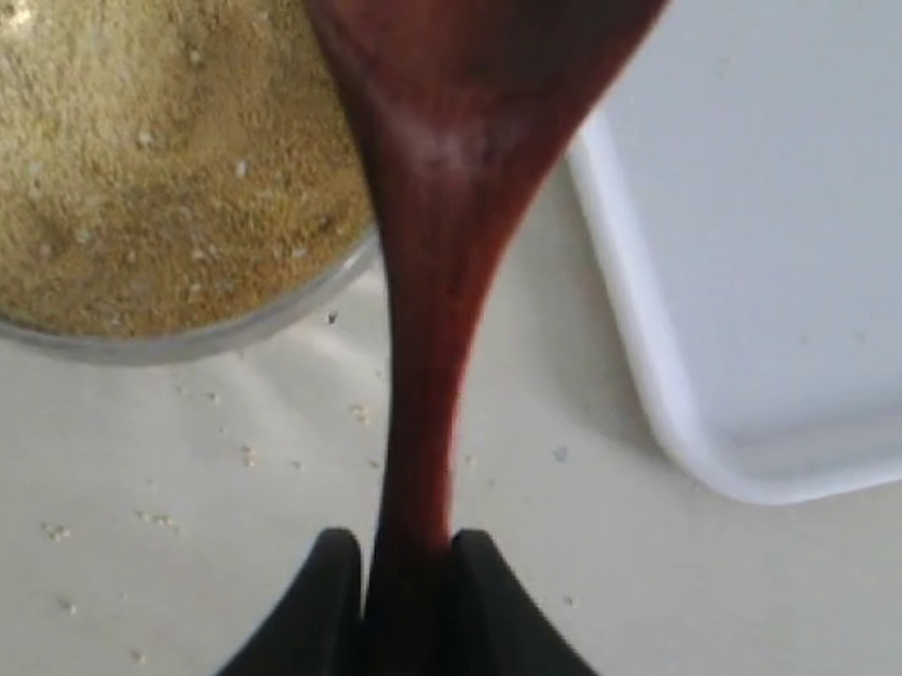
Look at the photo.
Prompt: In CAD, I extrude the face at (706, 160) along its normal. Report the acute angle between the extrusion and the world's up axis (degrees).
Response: 0 deg

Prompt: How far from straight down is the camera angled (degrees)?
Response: 17 deg

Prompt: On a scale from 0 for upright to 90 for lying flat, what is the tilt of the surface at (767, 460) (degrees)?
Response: 63 deg

